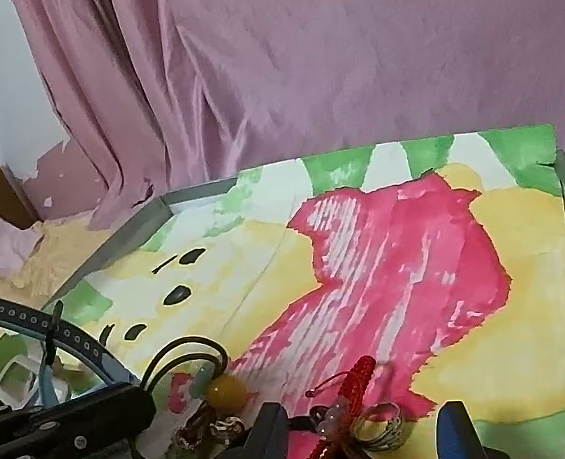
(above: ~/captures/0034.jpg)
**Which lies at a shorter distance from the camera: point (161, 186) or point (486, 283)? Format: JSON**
{"estimate": "point (486, 283)"}

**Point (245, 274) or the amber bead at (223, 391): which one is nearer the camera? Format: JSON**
{"estimate": "amber bead at (223, 391)"}

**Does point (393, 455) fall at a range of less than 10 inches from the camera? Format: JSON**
{"estimate": true}

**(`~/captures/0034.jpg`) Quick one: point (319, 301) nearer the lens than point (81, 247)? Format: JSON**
{"estimate": true}

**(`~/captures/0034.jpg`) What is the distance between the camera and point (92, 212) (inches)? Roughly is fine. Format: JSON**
{"estimate_in": 76}

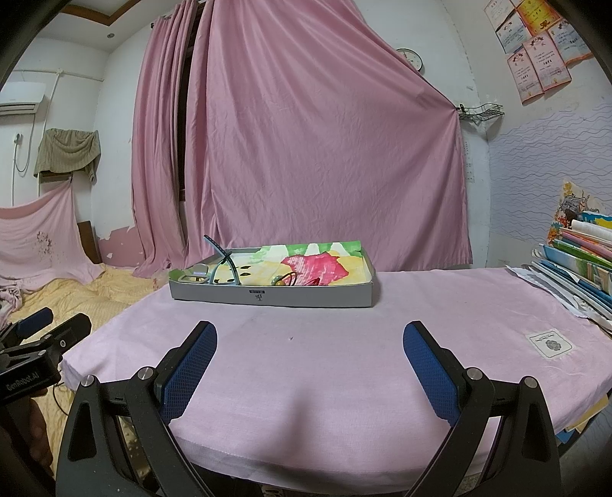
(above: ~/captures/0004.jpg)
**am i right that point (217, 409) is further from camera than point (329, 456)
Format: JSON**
{"estimate": true}

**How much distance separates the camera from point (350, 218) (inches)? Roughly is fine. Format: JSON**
{"estimate_in": 45}

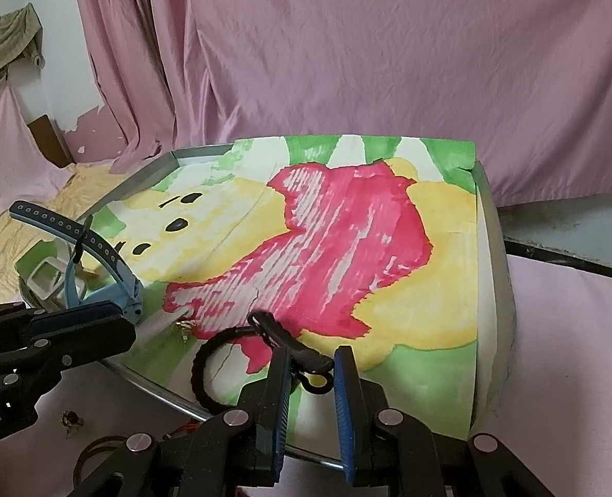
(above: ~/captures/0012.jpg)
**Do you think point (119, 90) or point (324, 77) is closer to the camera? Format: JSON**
{"estimate": "point (324, 77)"}

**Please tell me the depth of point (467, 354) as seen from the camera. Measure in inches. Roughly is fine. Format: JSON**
{"estimate_in": 5}

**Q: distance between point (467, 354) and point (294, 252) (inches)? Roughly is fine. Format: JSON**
{"estimate_in": 5}

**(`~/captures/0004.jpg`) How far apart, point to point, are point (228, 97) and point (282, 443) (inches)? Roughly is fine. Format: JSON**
{"estimate_in": 57}

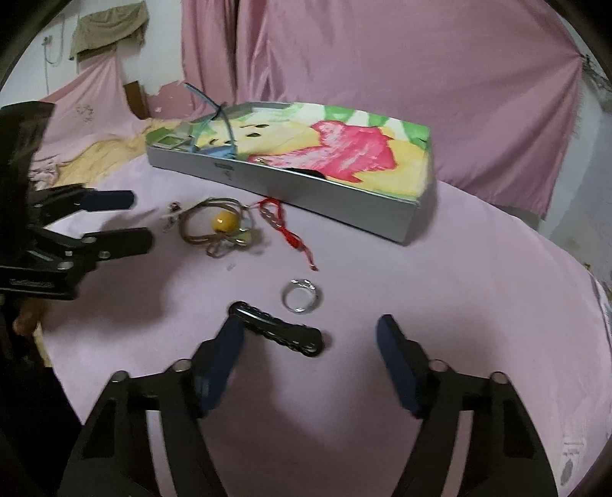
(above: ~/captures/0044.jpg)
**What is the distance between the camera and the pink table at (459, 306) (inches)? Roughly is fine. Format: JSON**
{"estimate_in": 5}

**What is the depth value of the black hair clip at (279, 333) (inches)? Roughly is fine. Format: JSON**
{"estimate_in": 5}

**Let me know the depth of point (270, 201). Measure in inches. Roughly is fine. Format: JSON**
{"estimate_in": 8}

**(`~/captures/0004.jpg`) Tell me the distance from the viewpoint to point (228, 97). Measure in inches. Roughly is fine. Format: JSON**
{"estimate_in": 41}

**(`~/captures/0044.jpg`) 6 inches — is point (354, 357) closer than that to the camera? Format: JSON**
{"estimate": true}

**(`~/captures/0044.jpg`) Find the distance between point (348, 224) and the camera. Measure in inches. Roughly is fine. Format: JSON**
{"estimate_in": 7}

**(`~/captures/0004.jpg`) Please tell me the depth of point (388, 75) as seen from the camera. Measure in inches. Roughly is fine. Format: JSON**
{"estimate_in": 36}

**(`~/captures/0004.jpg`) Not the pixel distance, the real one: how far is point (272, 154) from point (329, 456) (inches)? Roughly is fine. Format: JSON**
{"estimate_in": 48}

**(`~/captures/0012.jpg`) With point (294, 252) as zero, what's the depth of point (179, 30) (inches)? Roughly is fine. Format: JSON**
{"estimate_in": 24}

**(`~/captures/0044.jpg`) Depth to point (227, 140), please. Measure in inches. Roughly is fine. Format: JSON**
{"estimate_in": 12}

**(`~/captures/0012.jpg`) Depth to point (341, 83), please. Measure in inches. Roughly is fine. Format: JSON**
{"estimate_in": 31}

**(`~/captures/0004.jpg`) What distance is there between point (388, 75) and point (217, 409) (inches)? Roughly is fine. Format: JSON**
{"estimate_in": 56}

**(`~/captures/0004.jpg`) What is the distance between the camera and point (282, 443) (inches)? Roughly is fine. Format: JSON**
{"estimate_in": 5}

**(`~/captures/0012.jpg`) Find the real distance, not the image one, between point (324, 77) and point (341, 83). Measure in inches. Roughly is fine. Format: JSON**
{"estimate_in": 2}

